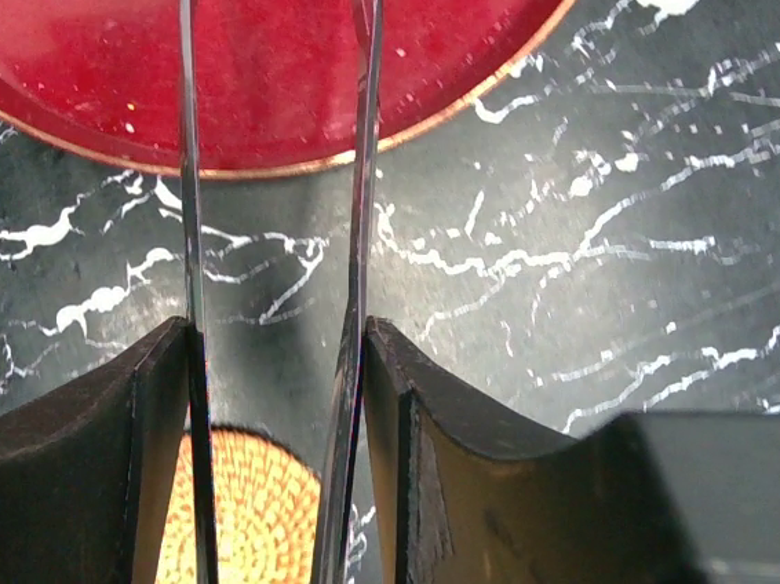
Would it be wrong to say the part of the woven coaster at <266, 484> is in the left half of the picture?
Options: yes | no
no
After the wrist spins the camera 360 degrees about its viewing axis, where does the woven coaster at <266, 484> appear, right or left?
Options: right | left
left
